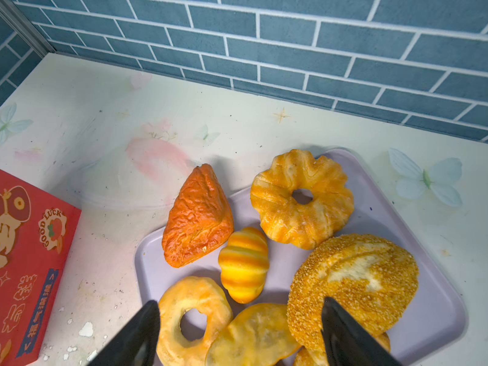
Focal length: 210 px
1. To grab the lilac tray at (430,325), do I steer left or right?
right
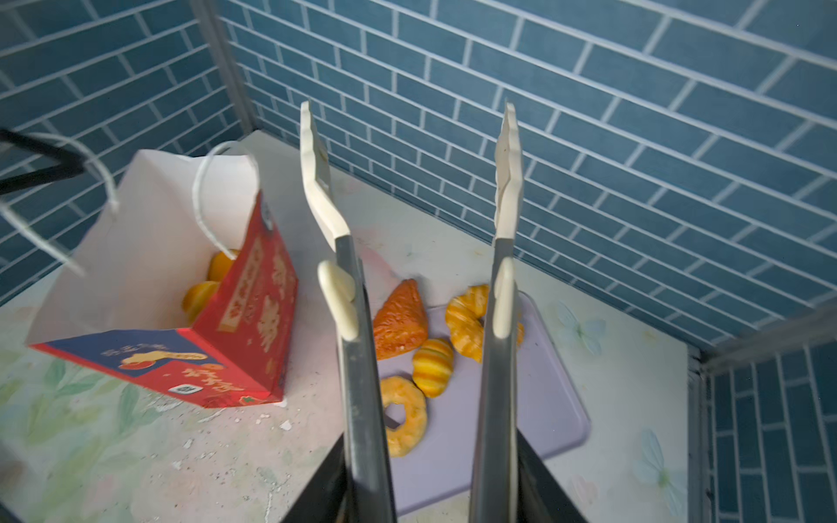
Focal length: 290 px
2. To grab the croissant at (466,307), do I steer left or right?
right
